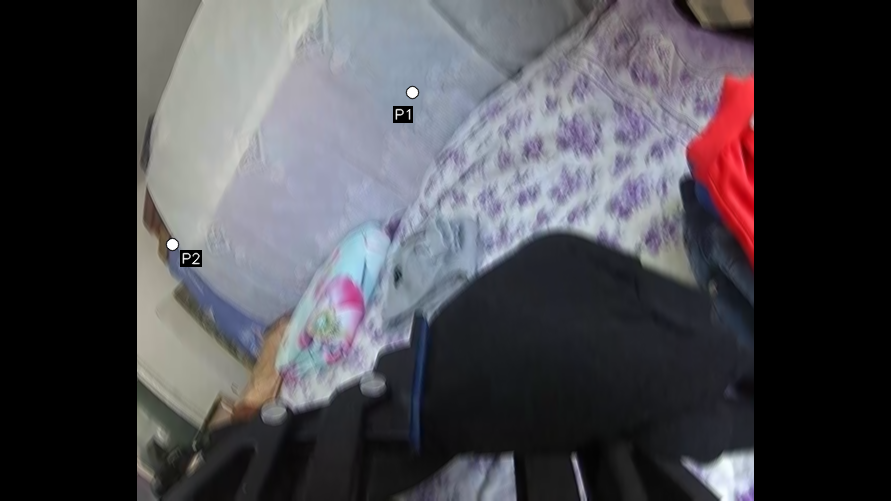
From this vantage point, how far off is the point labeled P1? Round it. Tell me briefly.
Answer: I'd say 0.71 m.
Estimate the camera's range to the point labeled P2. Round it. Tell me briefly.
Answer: I'd estimate 1.43 m.
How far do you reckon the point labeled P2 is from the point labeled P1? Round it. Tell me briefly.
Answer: Somewhere around 1.77 m.
